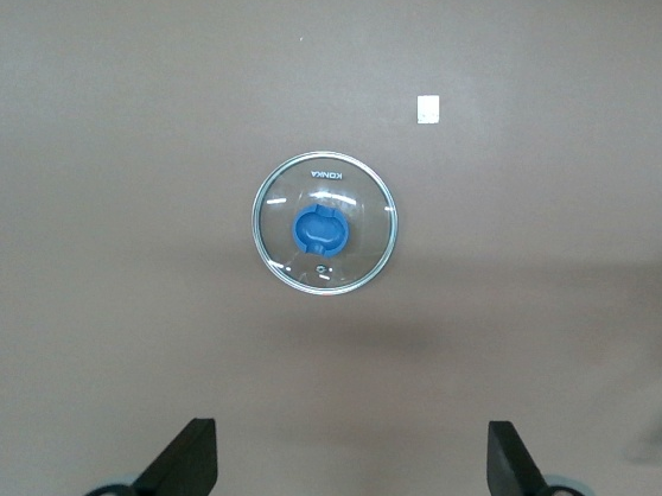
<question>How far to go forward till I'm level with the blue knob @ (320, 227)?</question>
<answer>36.1 cm</answer>
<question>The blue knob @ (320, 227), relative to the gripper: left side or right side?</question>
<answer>left</answer>
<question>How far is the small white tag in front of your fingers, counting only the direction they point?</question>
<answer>37.8 cm</answer>
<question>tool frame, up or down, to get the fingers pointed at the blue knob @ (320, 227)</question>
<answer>up</answer>
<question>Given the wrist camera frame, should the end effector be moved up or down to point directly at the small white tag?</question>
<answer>up</answer>
